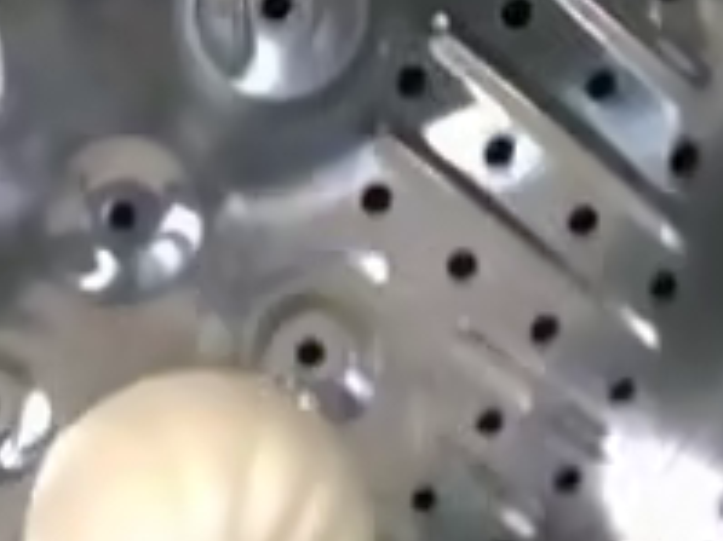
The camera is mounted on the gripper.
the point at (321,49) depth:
262 millimetres
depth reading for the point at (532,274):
290 millimetres
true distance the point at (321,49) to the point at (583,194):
70 millimetres
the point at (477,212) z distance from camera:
282 millimetres
